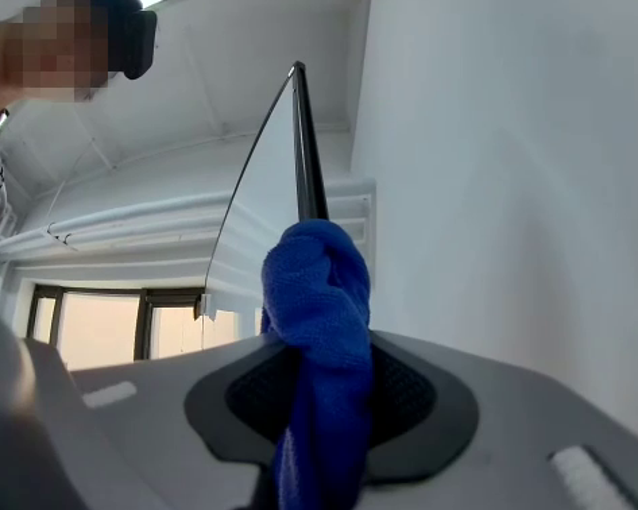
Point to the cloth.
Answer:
[321, 288]

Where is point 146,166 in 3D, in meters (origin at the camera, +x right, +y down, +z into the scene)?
(-1.928, -0.915, 1.769)

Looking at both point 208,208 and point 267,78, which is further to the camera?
point 267,78

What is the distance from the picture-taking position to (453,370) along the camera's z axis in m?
0.063

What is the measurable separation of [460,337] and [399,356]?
56.8 centimetres

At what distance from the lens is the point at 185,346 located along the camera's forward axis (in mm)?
1474

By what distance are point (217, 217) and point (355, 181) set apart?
2.807ft

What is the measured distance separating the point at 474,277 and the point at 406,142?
1.685 ft

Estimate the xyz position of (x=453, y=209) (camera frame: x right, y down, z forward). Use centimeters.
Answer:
(34.4, -10.9, 45.2)

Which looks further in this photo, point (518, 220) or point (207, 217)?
point (207, 217)

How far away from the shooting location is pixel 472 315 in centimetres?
42.7

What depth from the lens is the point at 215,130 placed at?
1.822 meters

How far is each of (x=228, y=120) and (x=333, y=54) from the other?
1.219 m

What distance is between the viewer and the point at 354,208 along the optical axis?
3.922 feet

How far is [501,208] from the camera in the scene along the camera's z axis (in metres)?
0.304

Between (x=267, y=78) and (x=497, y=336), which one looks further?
(x=267, y=78)

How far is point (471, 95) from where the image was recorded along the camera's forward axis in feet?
0.956

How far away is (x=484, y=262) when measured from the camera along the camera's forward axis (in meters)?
0.372
